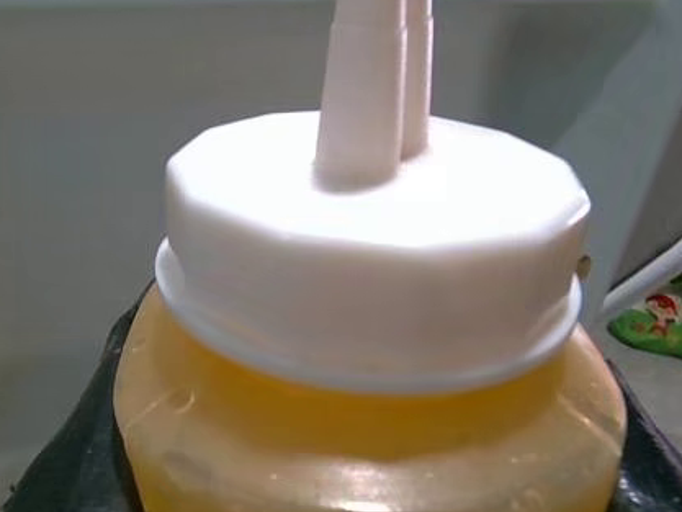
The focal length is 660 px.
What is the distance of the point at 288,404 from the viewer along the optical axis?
2.17 inches

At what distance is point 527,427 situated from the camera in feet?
0.195

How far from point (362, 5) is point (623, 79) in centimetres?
31.7

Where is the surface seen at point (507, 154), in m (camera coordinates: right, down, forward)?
(0.016, -0.010, 0.067)

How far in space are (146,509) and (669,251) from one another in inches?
19.57

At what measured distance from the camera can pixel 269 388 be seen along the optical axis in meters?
0.055

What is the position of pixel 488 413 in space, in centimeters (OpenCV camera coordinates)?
(1.3, 1.4, 5.8)

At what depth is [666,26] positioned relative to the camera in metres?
0.316

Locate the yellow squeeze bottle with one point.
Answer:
(372, 460)

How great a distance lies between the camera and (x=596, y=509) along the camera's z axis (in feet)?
0.191

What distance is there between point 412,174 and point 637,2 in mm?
302

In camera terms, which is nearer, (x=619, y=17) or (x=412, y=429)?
(x=412, y=429)

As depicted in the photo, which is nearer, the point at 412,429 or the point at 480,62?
the point at 412,429

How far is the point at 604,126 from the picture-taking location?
0.354 metres

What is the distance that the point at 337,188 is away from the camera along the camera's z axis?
0.193ft

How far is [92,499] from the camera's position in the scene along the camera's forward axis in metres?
0.054

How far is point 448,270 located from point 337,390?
0.014 metres
